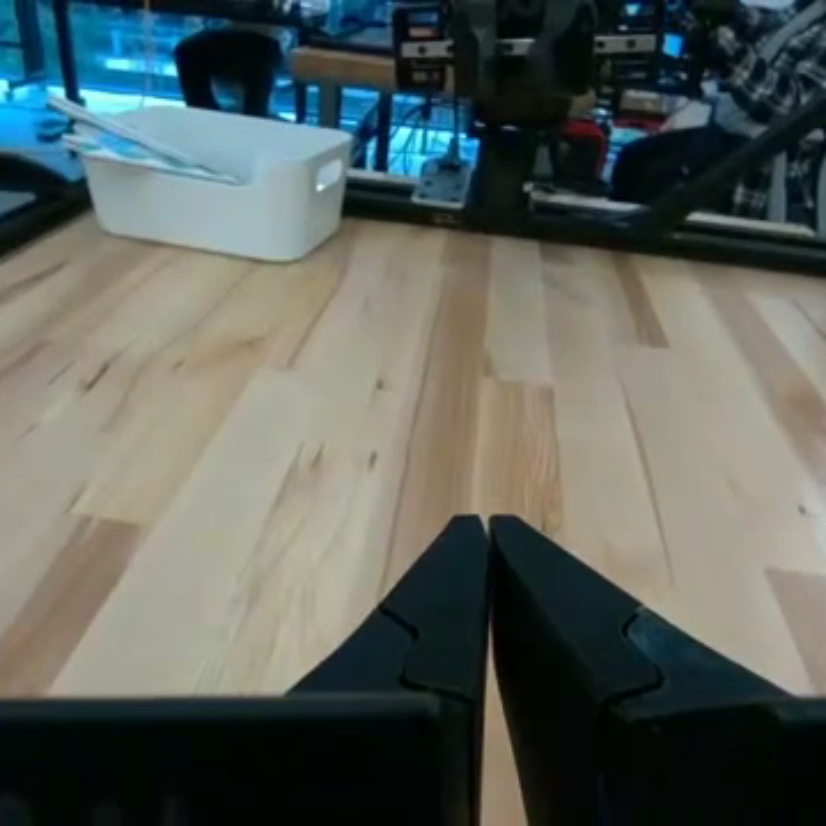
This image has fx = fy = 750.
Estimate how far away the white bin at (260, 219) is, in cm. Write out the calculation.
Real span ≈ 20.5 cm
Opposite edges: (83, 159), (341, 202)
Apparent span = √((341 − 83)² + (202 − 159)²) = 262 px
Distance from the camera = focal length × real span / apparent span = 750 × 20.5 / 262 = 58.7 cm
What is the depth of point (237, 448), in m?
0.37
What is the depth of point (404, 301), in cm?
54.9
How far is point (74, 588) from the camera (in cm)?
28.0
